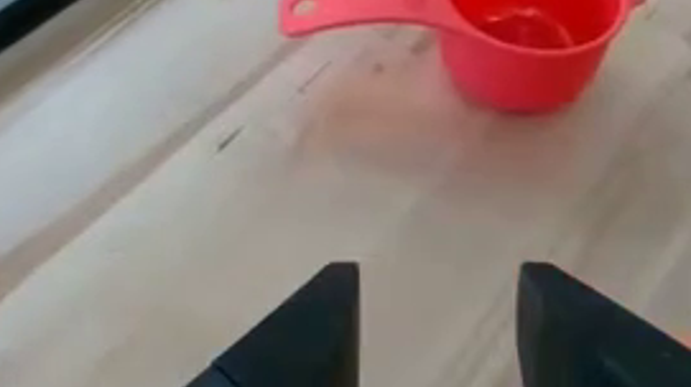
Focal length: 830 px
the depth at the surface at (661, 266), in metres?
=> 0.307 m from the camera.
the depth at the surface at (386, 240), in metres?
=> 0.311 m from the camera.
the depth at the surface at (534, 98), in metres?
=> 0.329 m from the camera.
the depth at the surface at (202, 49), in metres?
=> 0.362 m from the camera.
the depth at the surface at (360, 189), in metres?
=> 0.323 m from the camera.
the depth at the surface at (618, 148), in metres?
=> 0.336 m from the camera.
